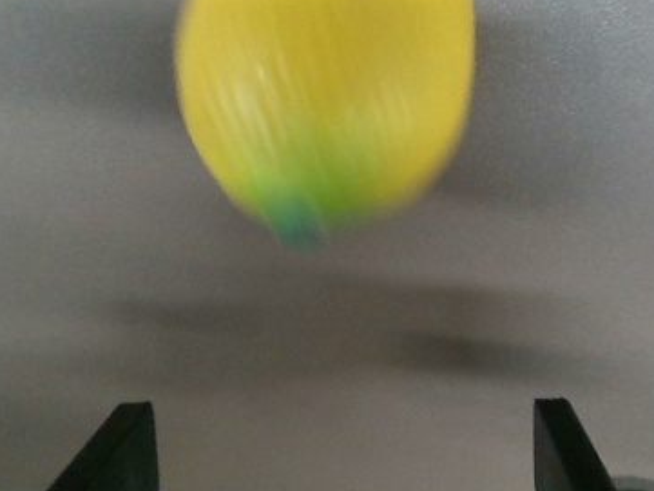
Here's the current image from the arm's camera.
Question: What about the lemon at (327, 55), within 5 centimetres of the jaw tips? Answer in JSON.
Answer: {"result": false}

